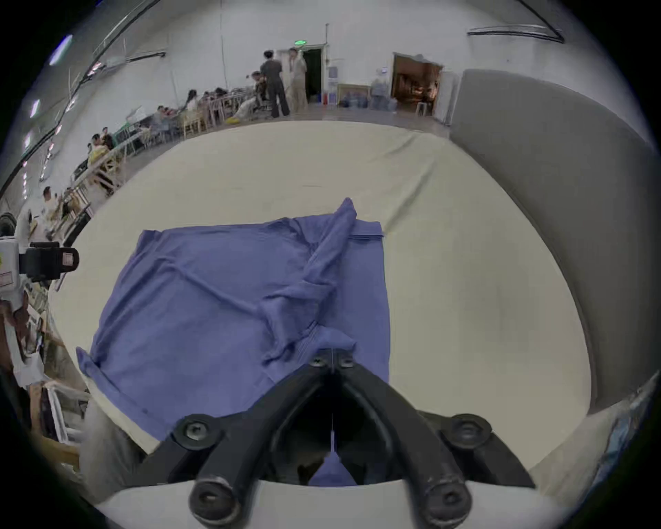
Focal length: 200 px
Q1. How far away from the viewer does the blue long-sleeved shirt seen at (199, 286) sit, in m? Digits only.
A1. 0.265

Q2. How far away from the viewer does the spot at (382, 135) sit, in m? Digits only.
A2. 0.778

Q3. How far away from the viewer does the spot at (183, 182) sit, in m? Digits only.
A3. 0.525

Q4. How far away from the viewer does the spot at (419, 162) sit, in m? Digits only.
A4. 0.577

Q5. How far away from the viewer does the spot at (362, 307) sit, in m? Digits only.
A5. 0.252

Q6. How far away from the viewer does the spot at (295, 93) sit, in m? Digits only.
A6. 3.348

